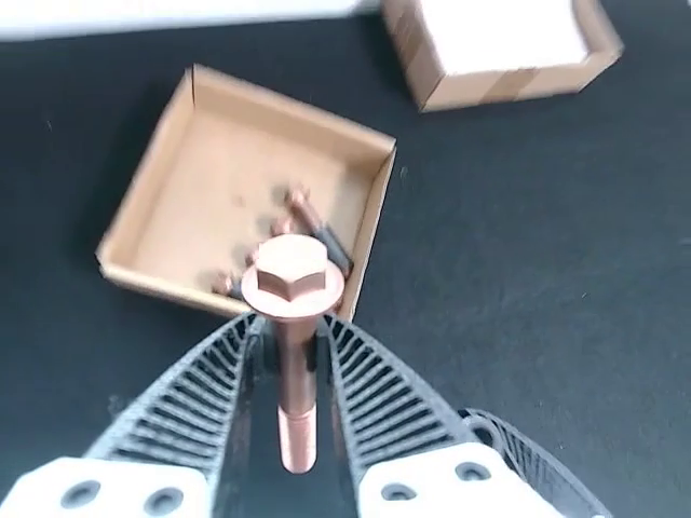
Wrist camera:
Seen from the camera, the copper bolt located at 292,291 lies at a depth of 10.6 centimeters.
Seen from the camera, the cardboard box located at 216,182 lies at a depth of 35.7 centimeters.
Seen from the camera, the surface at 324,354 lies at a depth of 12.1 centimeters.
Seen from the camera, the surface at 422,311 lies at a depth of 36.7 centimeters.
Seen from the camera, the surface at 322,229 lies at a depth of 36.3 centimeters.
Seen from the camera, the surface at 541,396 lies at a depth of 36.6 centimeters.
